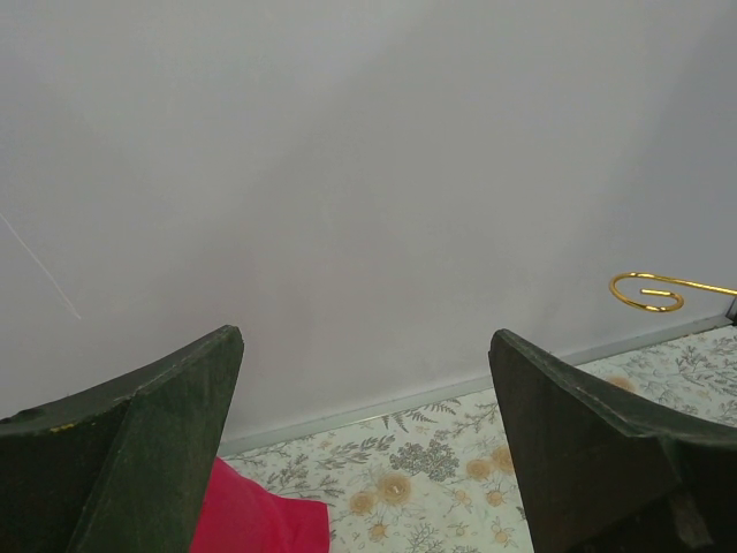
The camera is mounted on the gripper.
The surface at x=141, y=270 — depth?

0.45 m.

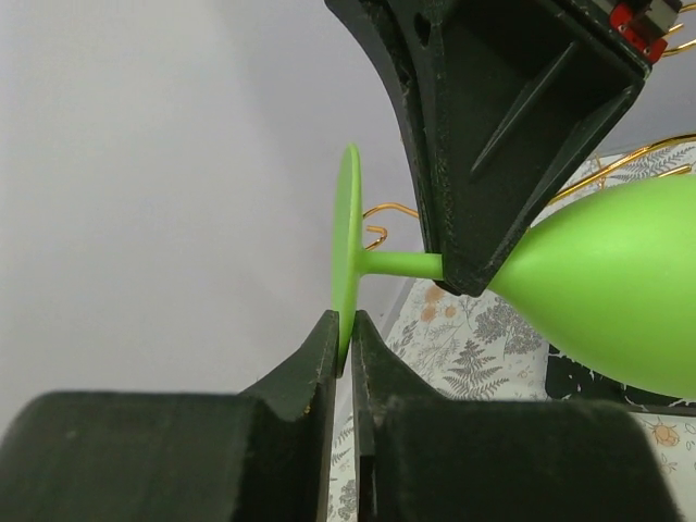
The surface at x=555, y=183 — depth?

0.13 m.

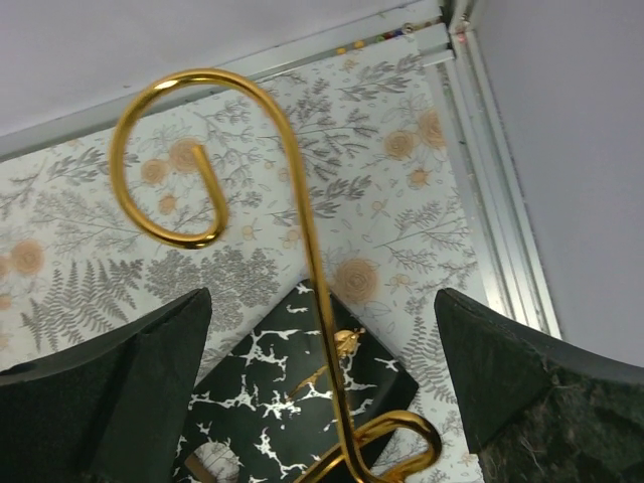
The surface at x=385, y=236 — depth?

0.39 m.

